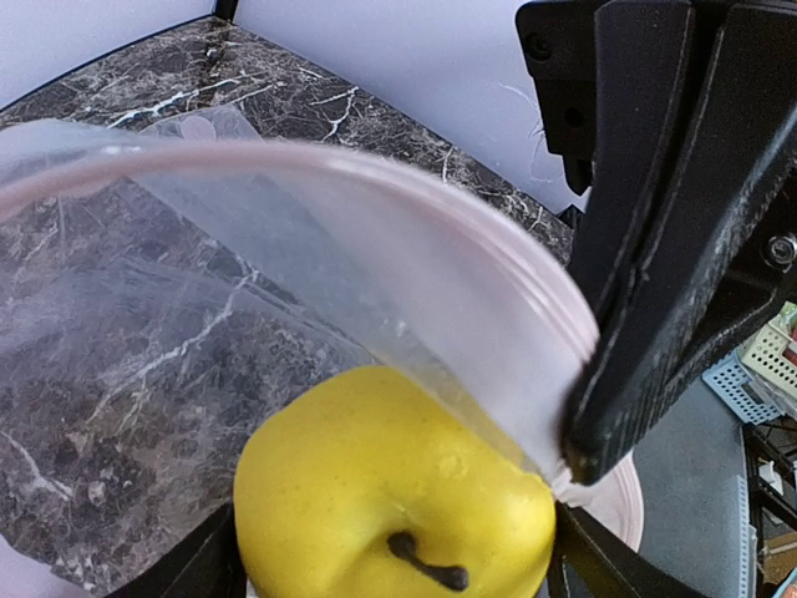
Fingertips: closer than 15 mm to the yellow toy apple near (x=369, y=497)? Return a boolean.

false

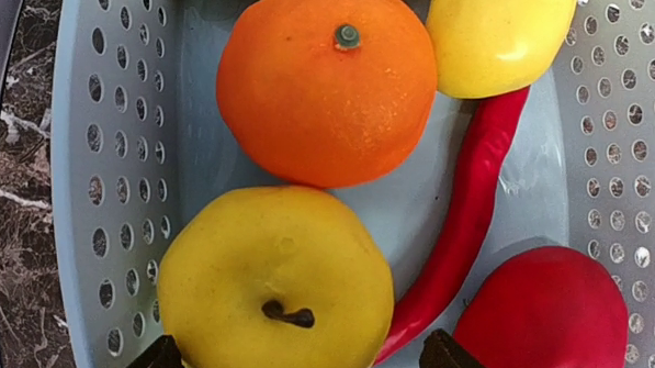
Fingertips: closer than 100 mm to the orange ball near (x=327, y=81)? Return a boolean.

true

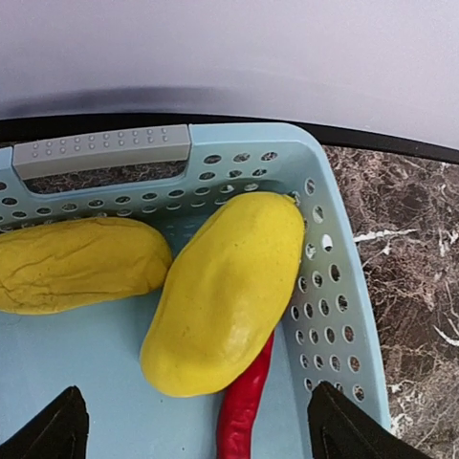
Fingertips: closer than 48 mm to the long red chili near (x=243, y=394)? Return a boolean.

false

